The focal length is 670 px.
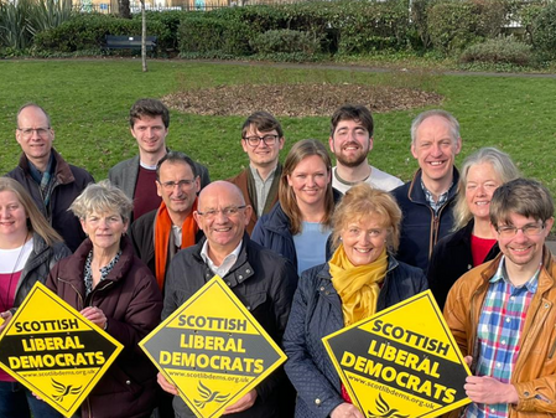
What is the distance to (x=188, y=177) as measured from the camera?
4481 millimetres

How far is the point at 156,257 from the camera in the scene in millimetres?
4455

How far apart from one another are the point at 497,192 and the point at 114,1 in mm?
48821

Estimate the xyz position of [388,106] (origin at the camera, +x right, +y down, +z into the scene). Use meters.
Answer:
(2.73, -2.55, 16.58)

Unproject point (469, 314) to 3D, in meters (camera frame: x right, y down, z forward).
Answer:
(0.97, 0.53, 3.40)

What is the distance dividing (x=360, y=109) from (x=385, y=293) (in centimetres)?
196

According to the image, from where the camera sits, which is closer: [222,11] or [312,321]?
[312,321]

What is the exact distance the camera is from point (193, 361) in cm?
369

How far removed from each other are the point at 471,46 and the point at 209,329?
78.0ft

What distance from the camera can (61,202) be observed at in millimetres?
5203

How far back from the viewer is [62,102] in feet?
58.4

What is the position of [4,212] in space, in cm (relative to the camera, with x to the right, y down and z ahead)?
(-174, 2, 422)

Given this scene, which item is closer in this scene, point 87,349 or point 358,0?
point 87,349

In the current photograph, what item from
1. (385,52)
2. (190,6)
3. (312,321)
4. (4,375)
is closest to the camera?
(312,321)

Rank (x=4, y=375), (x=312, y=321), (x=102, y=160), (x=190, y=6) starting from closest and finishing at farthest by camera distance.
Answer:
(x=312, y=321) → (x=4, y=375) → (x=102, y=160) → (x=190, y=6)

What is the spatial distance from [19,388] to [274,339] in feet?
6.04

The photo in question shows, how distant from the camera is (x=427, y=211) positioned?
4434 millimetres

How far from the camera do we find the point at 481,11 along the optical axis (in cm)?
2696

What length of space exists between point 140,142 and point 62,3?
28153 mm

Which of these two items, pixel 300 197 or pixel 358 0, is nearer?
pixel 300 197

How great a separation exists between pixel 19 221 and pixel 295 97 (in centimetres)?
1307

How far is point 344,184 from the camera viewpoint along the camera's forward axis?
200 inches

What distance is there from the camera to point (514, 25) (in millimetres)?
27306
